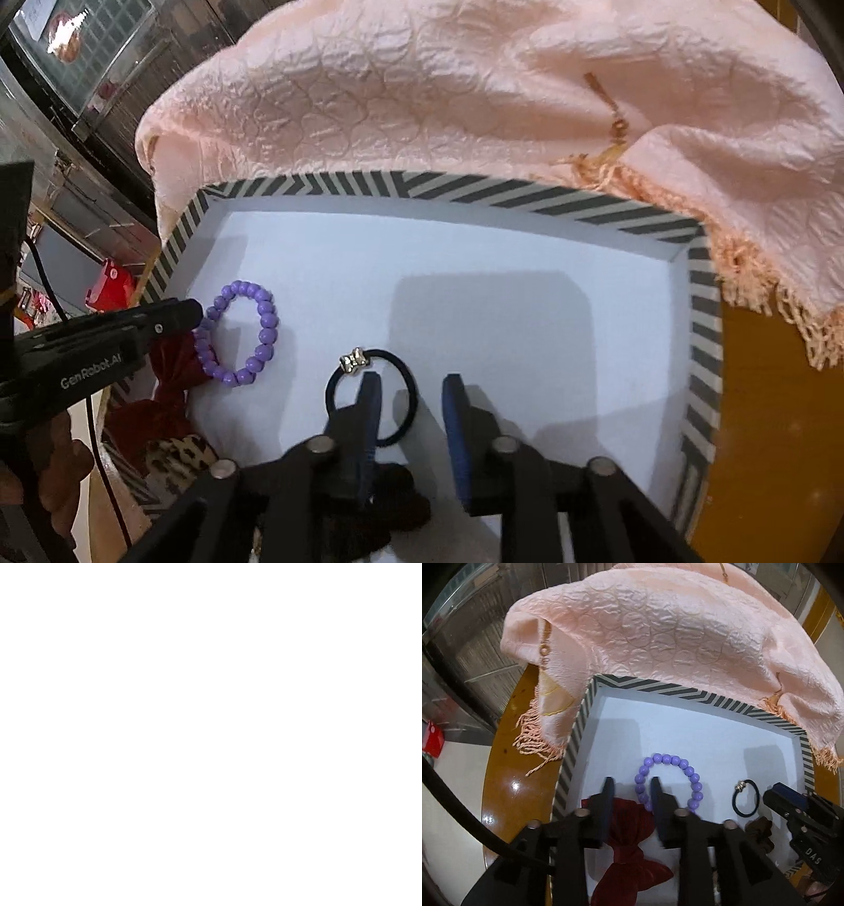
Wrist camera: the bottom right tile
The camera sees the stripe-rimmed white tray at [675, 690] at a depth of 155 millimeters.
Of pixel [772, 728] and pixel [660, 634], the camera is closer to pixel [660, 634].
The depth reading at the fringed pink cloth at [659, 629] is 135 millimeters.
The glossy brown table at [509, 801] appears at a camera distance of 137 millimeters.
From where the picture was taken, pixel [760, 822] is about 120 millimeters away.
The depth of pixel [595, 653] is 165 millimeters.
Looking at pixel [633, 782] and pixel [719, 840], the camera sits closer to pixel [719, 840].
